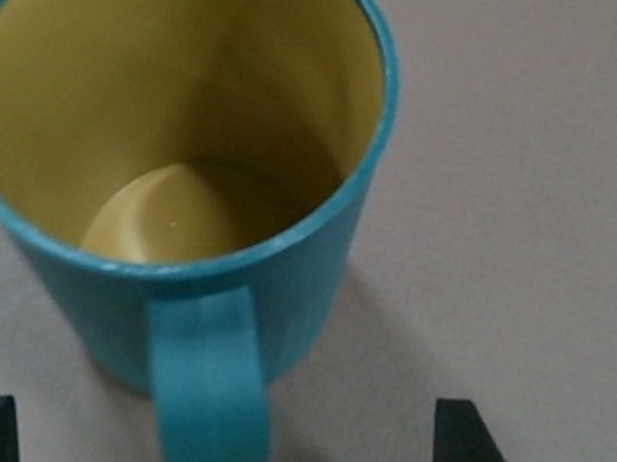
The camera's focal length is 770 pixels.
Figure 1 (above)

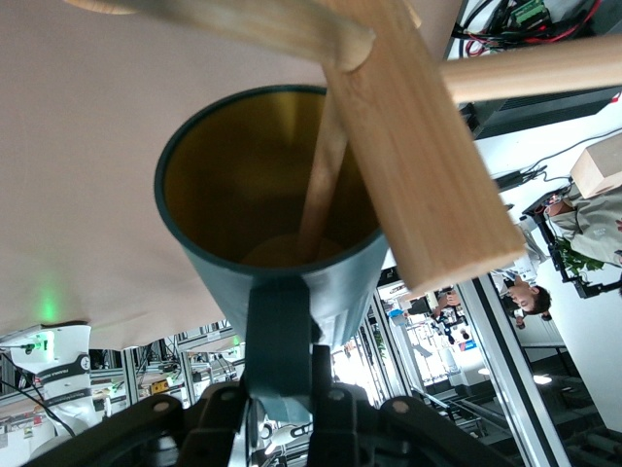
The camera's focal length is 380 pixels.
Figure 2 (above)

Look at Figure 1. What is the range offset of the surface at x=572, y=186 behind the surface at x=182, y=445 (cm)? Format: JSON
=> {"value_cm": 12.0}
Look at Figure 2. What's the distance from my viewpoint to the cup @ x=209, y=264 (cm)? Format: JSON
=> {"value_cm": 9.9}
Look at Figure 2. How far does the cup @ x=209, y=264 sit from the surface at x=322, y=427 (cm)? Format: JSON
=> {"value_cm": 5.1}
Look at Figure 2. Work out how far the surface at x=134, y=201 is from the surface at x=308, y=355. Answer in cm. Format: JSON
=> {"value_cm": 55.0}
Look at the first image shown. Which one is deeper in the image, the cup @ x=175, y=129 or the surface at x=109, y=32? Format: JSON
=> {"value": "cup @ x=175, y=129"}
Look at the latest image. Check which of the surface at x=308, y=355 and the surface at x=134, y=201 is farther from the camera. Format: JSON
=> {"value": "surface at x=134, y=201"}
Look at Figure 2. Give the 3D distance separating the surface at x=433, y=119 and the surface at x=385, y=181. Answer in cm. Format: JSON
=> {"value_cm": 1.6}
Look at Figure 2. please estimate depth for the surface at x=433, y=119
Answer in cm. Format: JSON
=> {"value_cm": 7.7}
